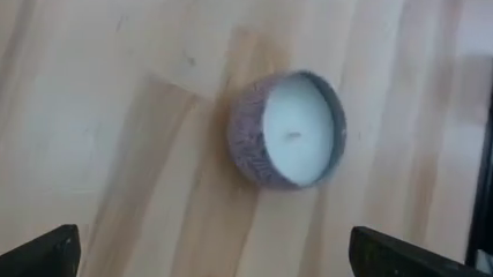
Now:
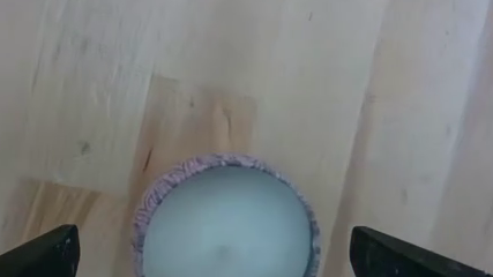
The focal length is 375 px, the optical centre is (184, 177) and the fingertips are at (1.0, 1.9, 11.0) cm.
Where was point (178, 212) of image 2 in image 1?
[275, 106]
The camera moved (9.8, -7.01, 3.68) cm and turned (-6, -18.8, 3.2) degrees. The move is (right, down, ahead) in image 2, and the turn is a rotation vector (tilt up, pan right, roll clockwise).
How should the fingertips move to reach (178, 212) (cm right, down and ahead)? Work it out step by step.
Match in image 1: (275, 106)
Lens distortion: small
Without the rotation = (275, 106) rotated by (6, 18.8, -3.2) degrees = (421, 40)
Shift in x = 421 - 178 = 243 px
Pixels from centre = 421 - 184 = 237 px
Depth = (focal length * move right - pixels from centre * move ahead) / shift = (375 * 9.8 - 237 * 3.68) / 243 = (3675 - 872.16) / 243 = 2802.84 / 243 = 11.5 cm
Right of the camera = (x - centre x) * depth / focal length = (178 - 184) * 11.5 / 375 = -0.2 cm
Down from the camera = (y - centre y) * depth / focal length = (212 - 177) * 11.5 / 375 = 1.1 cm
Offset = (right, down, depth) - fingertips = (-0.2, 1.1, 11.5) - (1.0, 1.9, 11.0) = (-1.2, -0.8, 0.5) cm
Is that point where the fingertips would close? maybe
